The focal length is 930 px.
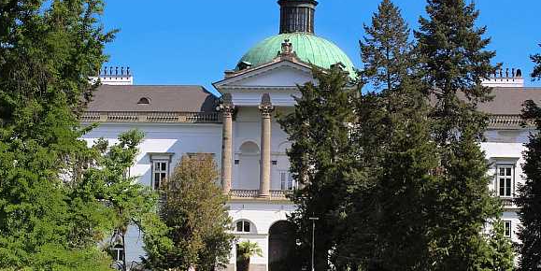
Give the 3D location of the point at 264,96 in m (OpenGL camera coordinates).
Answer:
(-0.42, 2.91, -70.11)

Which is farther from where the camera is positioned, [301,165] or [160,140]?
[160,140]

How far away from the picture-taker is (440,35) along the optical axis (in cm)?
4555

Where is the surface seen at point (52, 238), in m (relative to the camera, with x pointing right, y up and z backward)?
(-5.85, -2.77, -25.10)

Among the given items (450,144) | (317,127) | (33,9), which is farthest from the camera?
(317,127)

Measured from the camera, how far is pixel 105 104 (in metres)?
74.9

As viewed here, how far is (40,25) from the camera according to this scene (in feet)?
80.8

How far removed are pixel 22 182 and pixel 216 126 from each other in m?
49.5

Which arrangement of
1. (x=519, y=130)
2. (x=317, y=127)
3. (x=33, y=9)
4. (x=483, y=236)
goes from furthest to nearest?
(x=519, y=130), (x=317, y=127), (x=483, y=236), (x=33, y=9)

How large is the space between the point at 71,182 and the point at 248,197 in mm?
40758

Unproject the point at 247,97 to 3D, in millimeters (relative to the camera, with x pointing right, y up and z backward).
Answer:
(-1765, 2859, -70549)

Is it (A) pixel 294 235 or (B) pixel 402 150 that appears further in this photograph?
(A) pixel 294 235

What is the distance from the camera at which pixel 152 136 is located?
73516 mm

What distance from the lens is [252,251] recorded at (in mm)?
66866

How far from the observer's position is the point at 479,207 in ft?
99.2

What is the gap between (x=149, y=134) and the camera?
73.6 meters

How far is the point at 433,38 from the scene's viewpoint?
46.1 m

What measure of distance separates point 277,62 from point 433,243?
129 feet

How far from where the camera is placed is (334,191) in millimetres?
51139

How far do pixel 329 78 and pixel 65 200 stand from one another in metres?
29.8

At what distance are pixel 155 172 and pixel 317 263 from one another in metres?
23.4

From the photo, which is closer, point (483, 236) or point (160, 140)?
point (483, 236)

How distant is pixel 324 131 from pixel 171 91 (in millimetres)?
26476
